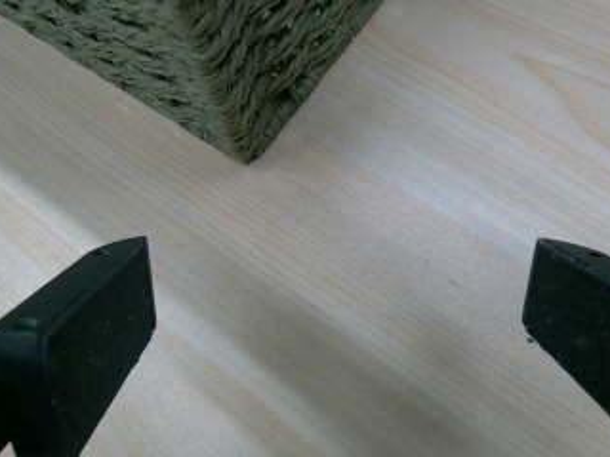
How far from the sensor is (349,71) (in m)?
0.159

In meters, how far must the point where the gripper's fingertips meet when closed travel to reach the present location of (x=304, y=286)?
0.027

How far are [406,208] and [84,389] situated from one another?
107 millimetres

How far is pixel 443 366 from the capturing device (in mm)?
124

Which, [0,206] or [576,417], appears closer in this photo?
[576,417]

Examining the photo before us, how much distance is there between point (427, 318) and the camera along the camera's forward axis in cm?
12.8

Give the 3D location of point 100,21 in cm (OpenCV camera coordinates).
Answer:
(-5.8, -5.8, 11.5)

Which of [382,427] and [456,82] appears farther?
[456,82]

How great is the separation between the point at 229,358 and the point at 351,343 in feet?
0.126

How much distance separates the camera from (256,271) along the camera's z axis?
0.138 meters

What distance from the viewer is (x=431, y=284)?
13.1cm

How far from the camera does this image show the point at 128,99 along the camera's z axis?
16.3 centimetres

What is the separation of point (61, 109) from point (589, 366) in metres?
0.189

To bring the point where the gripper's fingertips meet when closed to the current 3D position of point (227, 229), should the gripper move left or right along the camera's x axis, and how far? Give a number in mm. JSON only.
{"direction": "left", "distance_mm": 35}

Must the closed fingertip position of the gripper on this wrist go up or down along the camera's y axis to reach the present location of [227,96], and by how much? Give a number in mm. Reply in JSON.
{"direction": "up", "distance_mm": 43}

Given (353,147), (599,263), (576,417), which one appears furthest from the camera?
(353,147)

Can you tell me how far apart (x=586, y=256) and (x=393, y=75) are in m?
0.102

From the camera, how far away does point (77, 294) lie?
65 mm

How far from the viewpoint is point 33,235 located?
0.487 ft

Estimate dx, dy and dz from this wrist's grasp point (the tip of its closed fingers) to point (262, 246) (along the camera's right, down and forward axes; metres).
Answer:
(-0.023, 0.000, 0.028)

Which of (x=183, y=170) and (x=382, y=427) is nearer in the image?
(x=382, y=427)

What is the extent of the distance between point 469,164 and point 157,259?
112 mm

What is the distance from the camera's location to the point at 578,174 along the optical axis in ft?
0.455

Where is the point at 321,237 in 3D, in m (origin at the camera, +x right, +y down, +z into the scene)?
(0.005, 0.003, 0.139)

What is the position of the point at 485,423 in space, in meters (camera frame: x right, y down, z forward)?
(0.052, 0.056, 0.118)

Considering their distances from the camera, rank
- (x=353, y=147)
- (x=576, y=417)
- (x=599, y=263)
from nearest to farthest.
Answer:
(x=599, y=263) → (x=576, y=417) → (x=353, y=147)

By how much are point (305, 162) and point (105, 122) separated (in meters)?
0.081
